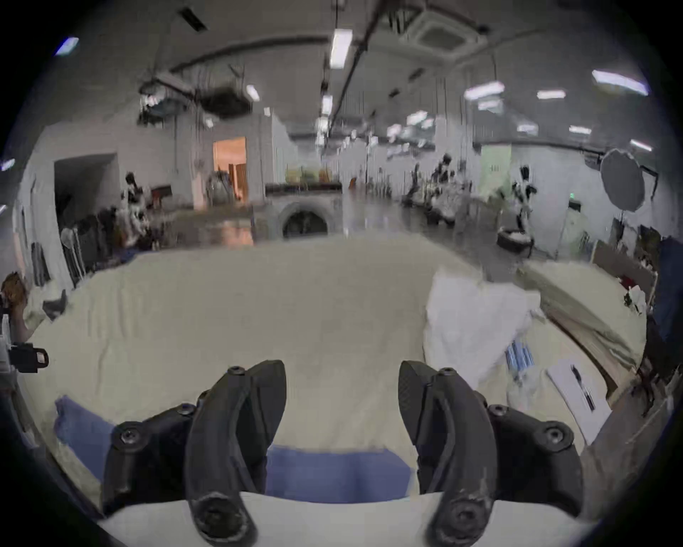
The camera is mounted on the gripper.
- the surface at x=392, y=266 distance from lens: 0.674 m
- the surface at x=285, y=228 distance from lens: 1.491 m
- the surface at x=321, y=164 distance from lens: 6.848 m
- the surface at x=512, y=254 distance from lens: 2.705 m
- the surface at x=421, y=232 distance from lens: 3.711 m
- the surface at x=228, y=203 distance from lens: 1.272 m
